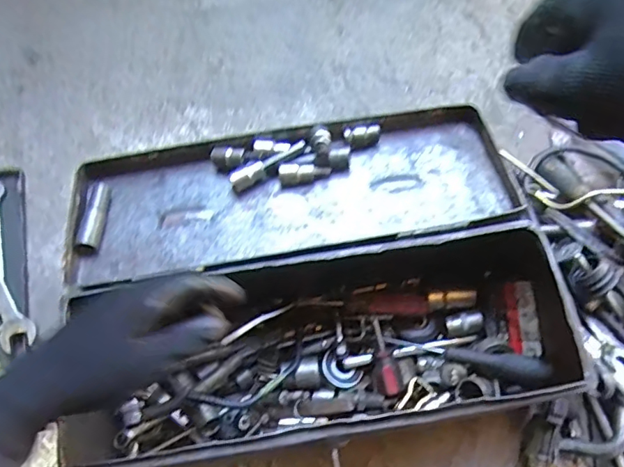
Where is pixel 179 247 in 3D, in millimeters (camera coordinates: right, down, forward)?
(-133, 14, 507)

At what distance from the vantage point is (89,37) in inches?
30.14

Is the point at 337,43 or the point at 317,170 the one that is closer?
the point at 317,170

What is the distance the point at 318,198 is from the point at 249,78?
0.276 m

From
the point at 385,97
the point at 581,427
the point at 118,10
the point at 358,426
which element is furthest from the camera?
the point at 118,10

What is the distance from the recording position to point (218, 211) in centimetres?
53.1

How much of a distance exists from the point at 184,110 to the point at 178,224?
25.3 cm

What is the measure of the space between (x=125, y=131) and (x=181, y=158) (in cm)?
18.8

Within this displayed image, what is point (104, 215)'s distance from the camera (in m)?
0.533

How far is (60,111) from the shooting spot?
0.720m

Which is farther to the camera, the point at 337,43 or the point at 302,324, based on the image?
the point at 337,43

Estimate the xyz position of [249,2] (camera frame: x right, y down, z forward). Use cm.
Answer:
(-9.4, -35.1, 77.3)

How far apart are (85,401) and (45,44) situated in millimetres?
638

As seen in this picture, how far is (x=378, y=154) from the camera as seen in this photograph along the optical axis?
55.7cm

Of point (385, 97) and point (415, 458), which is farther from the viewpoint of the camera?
point (385, 97)

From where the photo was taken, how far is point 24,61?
766 millimetres

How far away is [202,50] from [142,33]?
0.313 feet

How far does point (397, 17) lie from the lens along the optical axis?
76.5cm

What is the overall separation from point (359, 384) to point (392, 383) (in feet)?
0.121

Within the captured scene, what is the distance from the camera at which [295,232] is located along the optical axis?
0.508 meters

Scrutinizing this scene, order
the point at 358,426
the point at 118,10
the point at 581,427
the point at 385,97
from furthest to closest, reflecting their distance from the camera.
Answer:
the point at 118,10, the point at 385,97, the point at 581,427, the point at 358,426

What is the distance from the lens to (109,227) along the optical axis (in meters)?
0.525

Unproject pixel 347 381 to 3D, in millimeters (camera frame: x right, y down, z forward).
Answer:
(38, 157, 528)
